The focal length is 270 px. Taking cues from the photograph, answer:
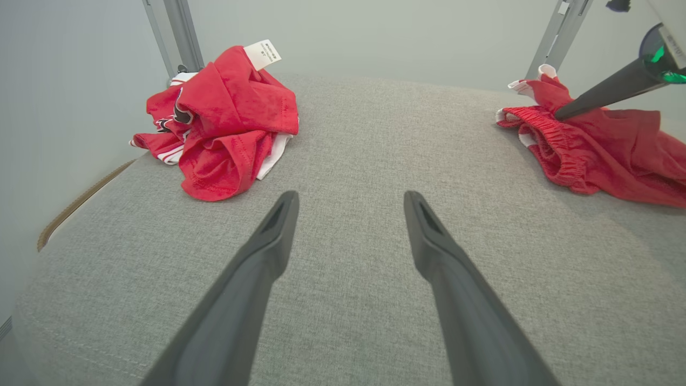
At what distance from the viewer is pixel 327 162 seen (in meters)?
0.269

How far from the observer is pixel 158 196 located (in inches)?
9.38

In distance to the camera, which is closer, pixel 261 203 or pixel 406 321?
pixel 406 321

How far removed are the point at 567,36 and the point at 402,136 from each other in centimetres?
67.0

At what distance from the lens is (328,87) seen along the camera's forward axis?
1.369 ft

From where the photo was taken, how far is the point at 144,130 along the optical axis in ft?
2.148

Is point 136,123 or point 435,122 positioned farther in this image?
point 136,123

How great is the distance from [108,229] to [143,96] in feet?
1.926

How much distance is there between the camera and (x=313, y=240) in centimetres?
20.8

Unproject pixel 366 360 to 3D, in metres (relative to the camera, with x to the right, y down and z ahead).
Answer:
(0.014, 0.102, 0.163)

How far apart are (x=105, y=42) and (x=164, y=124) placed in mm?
444

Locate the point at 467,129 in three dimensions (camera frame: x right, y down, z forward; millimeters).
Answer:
(151, -77, 317)

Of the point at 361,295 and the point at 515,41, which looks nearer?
the point at 361,295

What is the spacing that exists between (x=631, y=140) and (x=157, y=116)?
1.737 ft

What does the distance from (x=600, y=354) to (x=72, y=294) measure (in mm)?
367

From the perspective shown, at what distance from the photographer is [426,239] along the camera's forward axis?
83mm

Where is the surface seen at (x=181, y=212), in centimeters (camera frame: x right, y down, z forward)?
(-13.8, 1.7, 22.5)

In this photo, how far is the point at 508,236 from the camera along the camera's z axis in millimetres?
212

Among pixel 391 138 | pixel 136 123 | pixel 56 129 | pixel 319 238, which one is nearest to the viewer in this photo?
pixel 319 238

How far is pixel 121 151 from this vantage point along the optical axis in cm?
59.6

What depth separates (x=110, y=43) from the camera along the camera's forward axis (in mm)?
527

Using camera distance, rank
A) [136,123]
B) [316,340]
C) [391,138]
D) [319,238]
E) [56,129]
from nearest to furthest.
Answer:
[316,340], [319,238], [391,138], [56,129], [136,123]

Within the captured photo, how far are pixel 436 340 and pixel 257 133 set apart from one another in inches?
8.76
